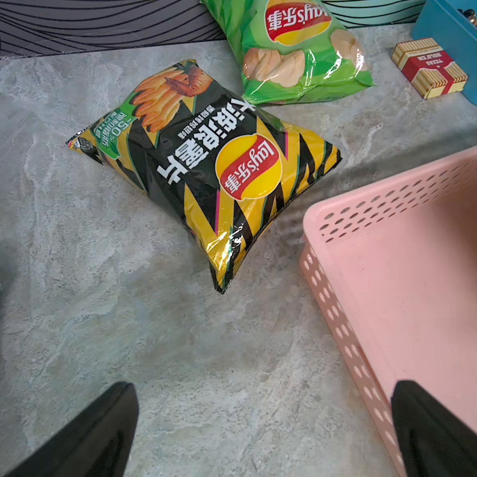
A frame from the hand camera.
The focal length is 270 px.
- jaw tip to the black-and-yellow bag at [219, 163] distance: 17.7 cm
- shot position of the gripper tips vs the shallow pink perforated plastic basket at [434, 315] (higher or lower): lower
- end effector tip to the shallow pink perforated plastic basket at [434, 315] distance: 22.5 cm
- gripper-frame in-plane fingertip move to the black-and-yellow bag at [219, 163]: 3.7 cm left / 4.2 cm up
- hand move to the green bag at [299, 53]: 3.9 cm right / 12.9 cm up / 28.8 cm forward
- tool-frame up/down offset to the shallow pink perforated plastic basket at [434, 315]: 8.3 cm down
